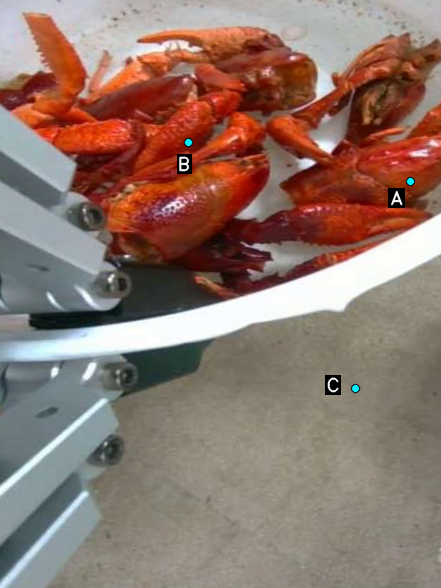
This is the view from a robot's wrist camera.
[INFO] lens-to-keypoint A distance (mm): 138
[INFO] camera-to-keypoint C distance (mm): 732
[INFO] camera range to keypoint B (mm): 154
